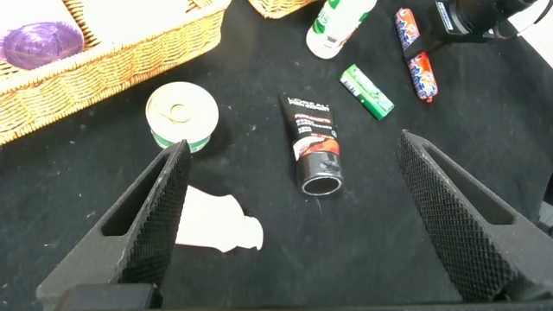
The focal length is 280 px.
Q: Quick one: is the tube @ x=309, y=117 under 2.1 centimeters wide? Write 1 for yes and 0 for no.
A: 0
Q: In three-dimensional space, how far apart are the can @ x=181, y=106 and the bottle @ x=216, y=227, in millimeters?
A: I get 118 millimeters.
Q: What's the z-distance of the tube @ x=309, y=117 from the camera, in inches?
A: It's roughly 12.6 inches from the lens.
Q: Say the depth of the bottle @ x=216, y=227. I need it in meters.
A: Depth: 0.243 meters.
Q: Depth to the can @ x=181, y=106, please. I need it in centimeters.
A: Estimated at 26.7 centimeters.
